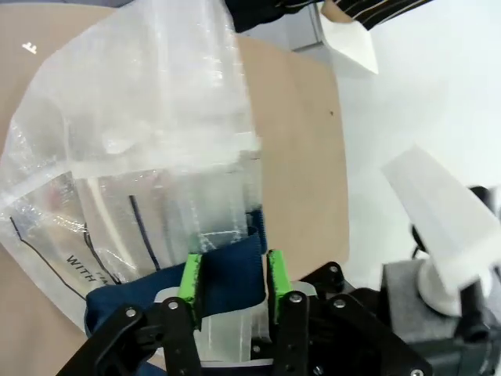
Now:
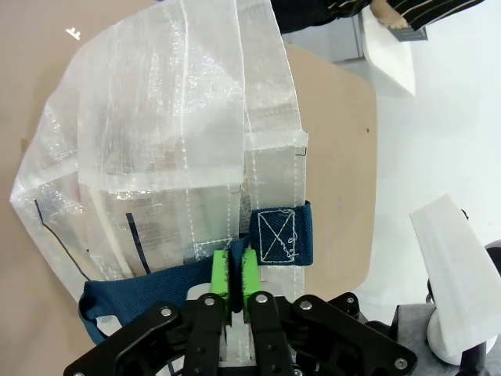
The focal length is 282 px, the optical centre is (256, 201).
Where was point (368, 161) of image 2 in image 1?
[335, 143]
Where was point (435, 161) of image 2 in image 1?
[403, 137]
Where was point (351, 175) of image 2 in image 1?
[319, 158]
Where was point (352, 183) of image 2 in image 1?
[321, 166]
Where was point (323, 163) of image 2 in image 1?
[290, 149]
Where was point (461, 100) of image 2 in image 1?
[423, 75]
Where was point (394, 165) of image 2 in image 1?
[362, 145]
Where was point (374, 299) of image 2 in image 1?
[359, 279]
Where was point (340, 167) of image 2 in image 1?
[308, 151]
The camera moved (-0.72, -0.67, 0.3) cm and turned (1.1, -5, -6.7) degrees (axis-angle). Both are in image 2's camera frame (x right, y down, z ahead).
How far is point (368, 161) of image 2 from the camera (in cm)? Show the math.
In image 1: (335, 143)
Lens distortion: too large to triangulate
Depth ≈ 73.6 cm
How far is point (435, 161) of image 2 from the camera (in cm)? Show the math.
In image 1: (403, 137)
Lens distortion: too large to triangulate
Depth ≈ 109.8 cm
